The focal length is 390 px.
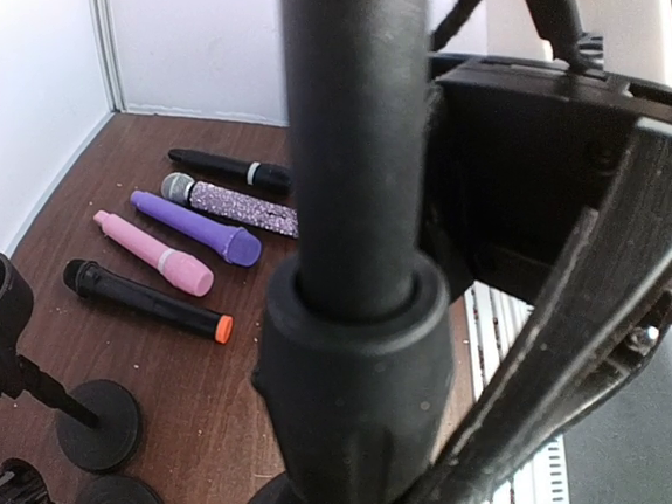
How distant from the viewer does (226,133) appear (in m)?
0.715

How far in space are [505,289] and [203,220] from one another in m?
0.475

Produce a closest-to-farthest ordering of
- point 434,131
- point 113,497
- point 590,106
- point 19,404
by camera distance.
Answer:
point 590,106 → point 434,131 → point 113,497 → point 19,404

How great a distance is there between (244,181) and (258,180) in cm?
3.1

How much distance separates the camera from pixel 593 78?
7.1 centimetres

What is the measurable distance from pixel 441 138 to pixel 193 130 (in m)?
0.725

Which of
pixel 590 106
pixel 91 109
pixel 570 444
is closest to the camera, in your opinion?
pixel 590 106

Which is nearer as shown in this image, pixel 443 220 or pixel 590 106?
pixel 590 106

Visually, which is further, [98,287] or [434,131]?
[98,287]

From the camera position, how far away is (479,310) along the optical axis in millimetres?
530

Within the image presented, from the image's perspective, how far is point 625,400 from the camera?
0.452 m

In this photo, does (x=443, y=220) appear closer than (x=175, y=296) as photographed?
Yes

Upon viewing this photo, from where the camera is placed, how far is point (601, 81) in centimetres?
6.9

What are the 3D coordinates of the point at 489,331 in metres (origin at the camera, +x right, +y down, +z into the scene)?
(0.212, 0.109, 0.509)

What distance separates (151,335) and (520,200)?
0.463 m

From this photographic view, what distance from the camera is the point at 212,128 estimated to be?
72.4 cm

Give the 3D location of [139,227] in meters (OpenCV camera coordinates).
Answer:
(-0.297, -0.039, 0.546)

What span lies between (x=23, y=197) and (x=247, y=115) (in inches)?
18.86

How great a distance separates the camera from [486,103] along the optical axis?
79 millimetres

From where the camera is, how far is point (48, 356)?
0.400 m

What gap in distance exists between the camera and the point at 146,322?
455mm

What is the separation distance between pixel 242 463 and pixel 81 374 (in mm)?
226

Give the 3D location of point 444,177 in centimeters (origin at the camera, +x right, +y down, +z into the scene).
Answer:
(2.7, -1.9, 9.4)
